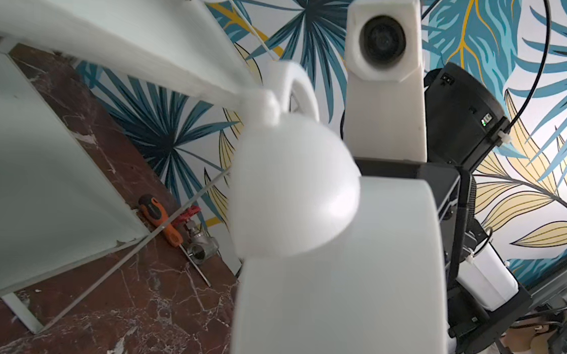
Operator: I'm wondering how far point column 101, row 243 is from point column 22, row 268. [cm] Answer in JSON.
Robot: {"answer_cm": 6.6}
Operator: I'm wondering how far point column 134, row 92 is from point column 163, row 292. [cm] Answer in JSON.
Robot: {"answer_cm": 45.8}
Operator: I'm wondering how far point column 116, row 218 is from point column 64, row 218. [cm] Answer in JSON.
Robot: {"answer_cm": 4.8}
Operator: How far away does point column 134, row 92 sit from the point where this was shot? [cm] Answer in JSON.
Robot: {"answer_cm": 84.7}
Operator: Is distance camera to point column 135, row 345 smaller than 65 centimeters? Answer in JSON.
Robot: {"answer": true}
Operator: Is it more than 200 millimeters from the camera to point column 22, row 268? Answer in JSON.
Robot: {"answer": true}
